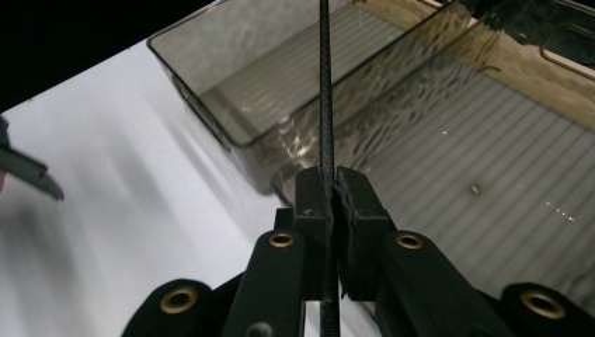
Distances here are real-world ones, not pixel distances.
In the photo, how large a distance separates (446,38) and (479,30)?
3.8 cm

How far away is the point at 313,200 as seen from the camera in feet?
0.28

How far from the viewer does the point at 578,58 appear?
0.24 metres

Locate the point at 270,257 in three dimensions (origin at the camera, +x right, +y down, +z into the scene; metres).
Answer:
(-0.006, 0.019, 0.065)

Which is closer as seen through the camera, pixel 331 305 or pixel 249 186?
pixel 331 305

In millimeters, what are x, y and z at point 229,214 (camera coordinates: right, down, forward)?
(-55, 37, 252)

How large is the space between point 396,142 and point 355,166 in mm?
44

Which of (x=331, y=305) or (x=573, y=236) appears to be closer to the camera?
(x=331, y=305)

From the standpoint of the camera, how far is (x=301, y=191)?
0.09 meters

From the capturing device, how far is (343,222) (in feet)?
0.28

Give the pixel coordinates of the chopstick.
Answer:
(326, 84)

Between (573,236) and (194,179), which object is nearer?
(573,236)

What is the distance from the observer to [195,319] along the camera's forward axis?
0.05 metres

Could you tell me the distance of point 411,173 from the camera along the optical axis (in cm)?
24.9

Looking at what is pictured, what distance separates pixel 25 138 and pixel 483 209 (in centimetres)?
45.3

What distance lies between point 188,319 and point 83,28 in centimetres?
50.8

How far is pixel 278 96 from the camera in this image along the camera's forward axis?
1.027 ft

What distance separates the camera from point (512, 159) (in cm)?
24.5
